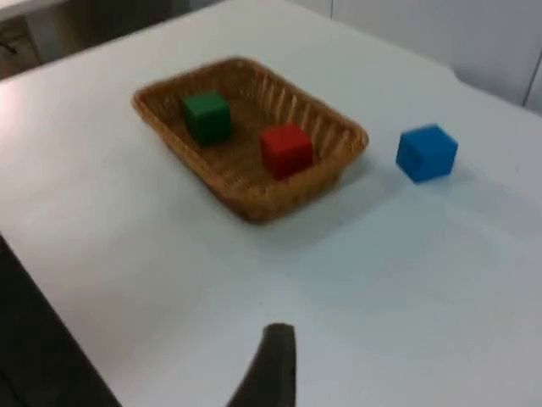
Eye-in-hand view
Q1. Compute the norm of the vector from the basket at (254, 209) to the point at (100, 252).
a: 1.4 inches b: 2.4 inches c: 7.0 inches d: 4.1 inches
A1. c: 7.0 inches

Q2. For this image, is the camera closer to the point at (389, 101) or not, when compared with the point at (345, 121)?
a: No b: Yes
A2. a: No

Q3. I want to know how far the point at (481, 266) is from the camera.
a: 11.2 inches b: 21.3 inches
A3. b: 21.3 inches

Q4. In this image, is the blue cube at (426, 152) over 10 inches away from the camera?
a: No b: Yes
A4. b: Yes

